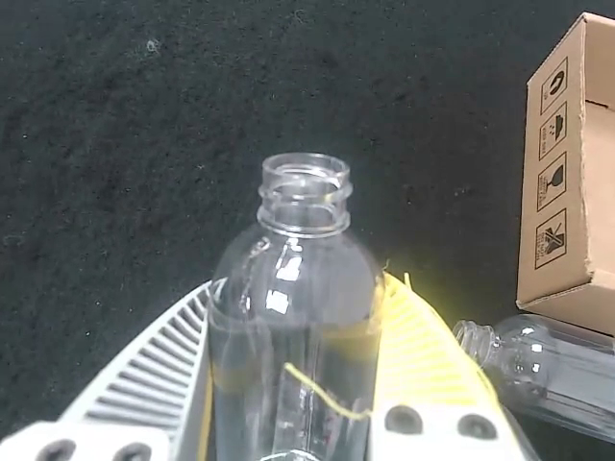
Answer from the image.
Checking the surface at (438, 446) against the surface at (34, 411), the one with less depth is the surface at (438, 446).
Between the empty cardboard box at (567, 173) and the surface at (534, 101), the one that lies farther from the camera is the surface at (534, 101).
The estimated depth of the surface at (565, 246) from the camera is 18.4 cm.
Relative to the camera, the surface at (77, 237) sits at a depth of 20.3 cm.
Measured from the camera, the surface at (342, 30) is 27.7 cm away.
